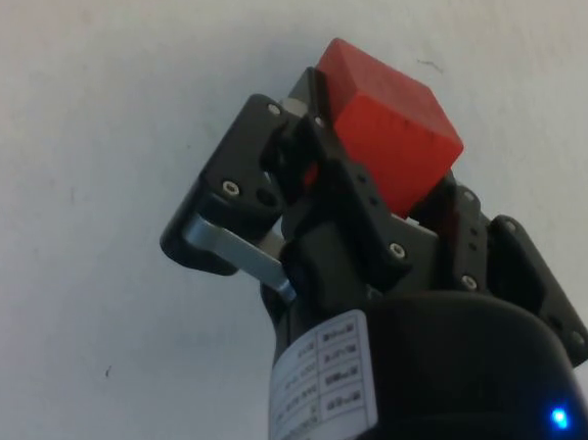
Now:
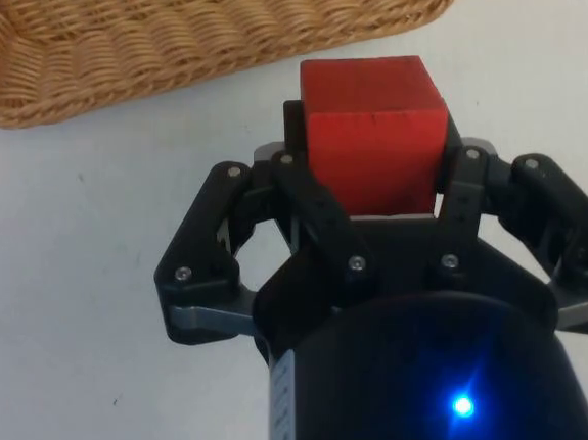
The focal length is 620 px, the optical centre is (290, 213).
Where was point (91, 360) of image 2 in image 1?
[62, 327]
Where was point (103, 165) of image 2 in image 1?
out of view
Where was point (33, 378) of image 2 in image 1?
[2, 350]
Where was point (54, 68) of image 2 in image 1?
out of view
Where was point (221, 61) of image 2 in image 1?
out of view
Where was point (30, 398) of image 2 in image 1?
[8, 374]
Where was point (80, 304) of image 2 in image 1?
[23, 260]
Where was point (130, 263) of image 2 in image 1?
[65, 203]
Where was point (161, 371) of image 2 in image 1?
[149, 335]
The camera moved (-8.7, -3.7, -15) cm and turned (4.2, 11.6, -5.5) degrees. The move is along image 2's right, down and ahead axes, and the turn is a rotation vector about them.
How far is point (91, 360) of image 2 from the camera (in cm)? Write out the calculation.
Same point in image 1: (62, 327)
Lens distortion: small
Corrected for the turn = (62, 327) rotated by (-4.2, -11.6, 5.5) degrees = (-113, 358)
Shift in x = -113 - 91 = -204 px
Pixels from centre = -113 - 290 = -403 px
Depth = (focal length * move right - pixels from centre * move ahead) / shift = (620 * (-8.7) - (-403) * (-15)) / (-204) = (-5394 - 6045) / (-204) = -11439 / (-204) = 56.1 cm
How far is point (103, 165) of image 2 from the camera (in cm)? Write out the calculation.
Same point in image 1: out of view, so can't triangulate
Depth by eye: about 45.3 cm
